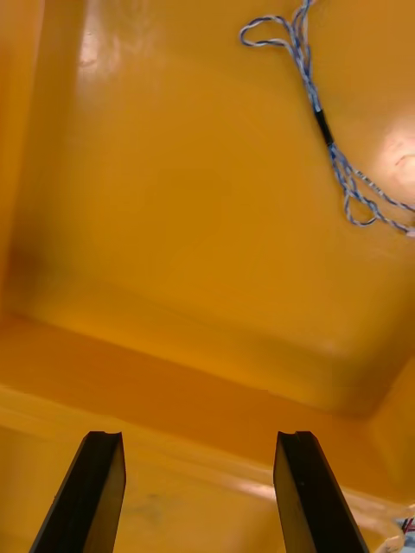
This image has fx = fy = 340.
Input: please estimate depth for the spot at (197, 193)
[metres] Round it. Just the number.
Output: 0.21
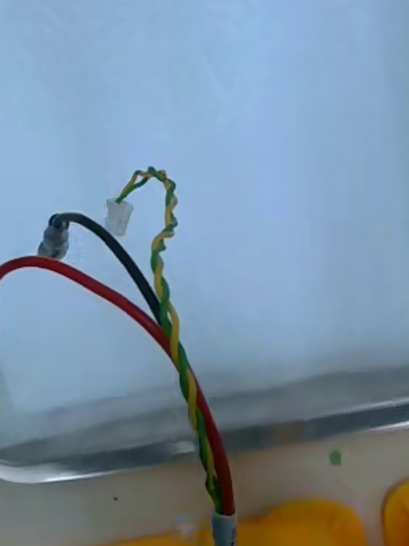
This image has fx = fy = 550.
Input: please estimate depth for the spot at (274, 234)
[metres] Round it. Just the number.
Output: 0.22
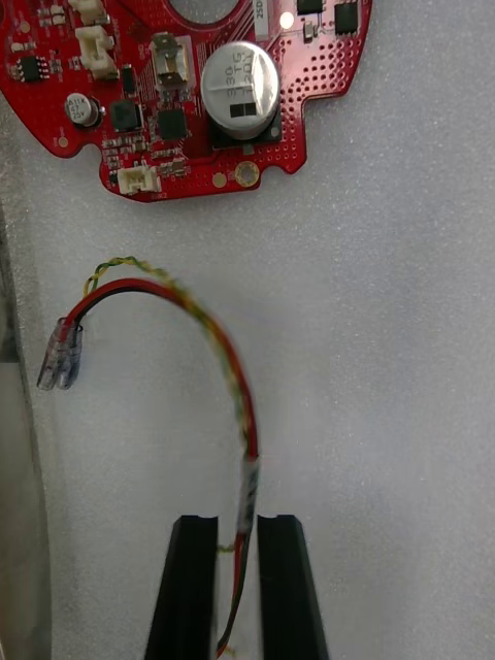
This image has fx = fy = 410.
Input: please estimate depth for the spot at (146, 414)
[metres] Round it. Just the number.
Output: 0.13
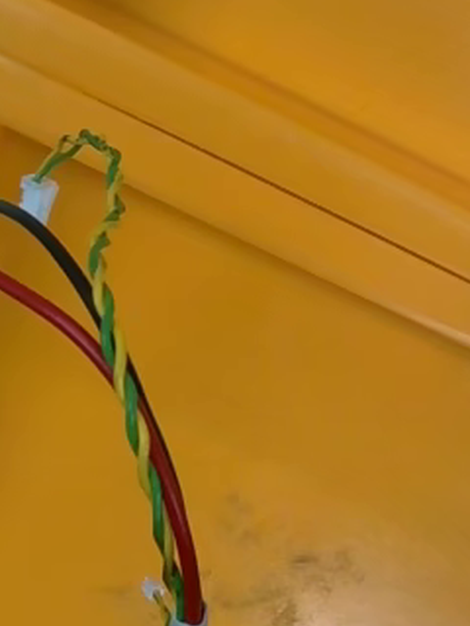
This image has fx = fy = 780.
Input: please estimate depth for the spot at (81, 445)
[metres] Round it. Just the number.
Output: 0.28
